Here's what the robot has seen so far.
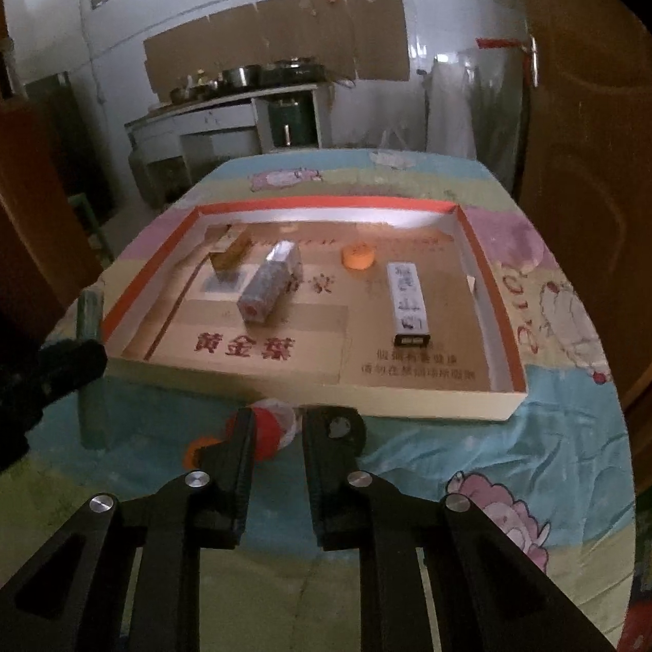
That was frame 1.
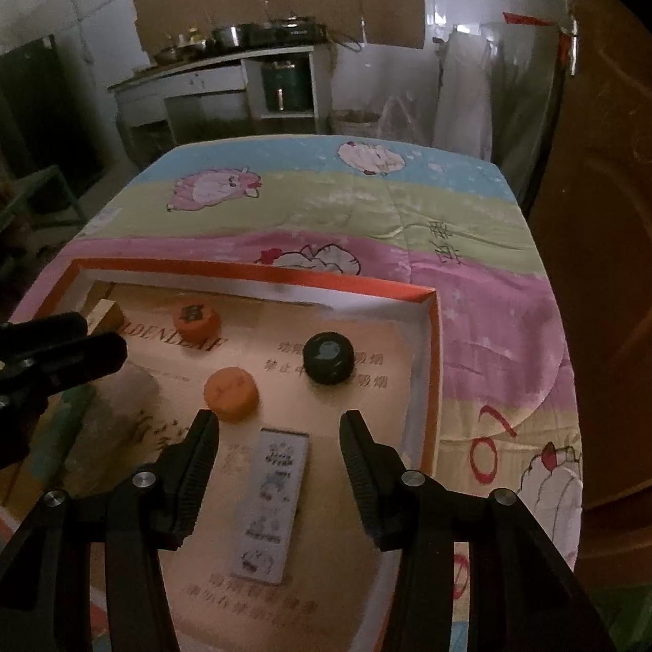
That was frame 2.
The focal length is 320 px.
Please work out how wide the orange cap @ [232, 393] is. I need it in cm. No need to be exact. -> 3
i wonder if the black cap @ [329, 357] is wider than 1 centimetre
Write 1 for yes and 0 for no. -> 1
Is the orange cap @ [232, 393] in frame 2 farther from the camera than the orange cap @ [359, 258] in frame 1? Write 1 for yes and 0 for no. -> 0
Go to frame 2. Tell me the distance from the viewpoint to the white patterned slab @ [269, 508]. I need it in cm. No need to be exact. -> 13
